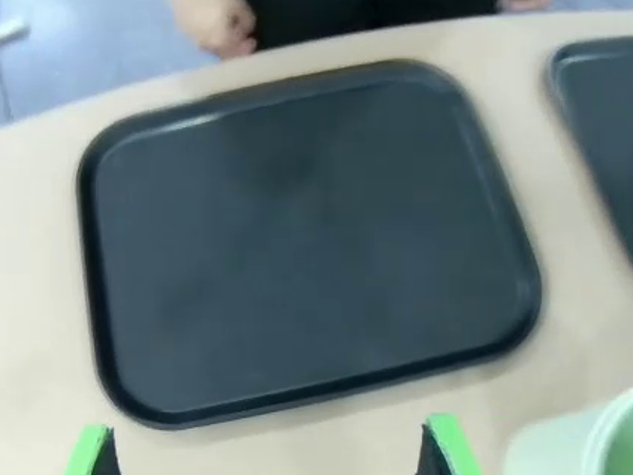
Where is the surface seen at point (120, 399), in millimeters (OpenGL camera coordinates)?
(-141, -116, -361)

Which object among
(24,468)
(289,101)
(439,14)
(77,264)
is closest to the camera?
(24,468)

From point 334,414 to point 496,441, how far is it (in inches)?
4.84

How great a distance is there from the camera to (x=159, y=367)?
379 millimetres

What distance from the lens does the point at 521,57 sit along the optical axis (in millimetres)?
491

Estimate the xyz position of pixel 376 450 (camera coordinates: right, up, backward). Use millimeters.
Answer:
(45, -150, -364)

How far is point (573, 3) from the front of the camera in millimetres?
1681

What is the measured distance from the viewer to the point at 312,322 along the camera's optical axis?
0.393 meters

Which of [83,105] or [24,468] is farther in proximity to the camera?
[83,105]

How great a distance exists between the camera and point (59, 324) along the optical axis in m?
0.393

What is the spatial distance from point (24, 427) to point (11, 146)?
0.263 m

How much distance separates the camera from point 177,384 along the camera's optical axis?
375mm

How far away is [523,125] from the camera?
46.2cm

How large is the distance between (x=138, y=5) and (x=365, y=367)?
1671 mm

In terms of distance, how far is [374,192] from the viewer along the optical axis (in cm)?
43.2

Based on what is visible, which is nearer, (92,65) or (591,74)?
(591,74)

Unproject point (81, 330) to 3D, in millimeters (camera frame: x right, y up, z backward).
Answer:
(-183, -71, -391)

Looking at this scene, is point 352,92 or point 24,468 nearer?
point 24,468

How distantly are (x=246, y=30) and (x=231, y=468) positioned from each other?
476 mm

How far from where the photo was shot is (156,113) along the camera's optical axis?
45.0 centimetres

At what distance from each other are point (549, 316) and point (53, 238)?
41.2cm

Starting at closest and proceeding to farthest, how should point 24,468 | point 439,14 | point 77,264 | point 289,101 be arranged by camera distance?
point 24,468 < point 77,264 < point 289,101 < point 439,14

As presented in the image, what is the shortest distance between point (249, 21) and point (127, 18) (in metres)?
1.266
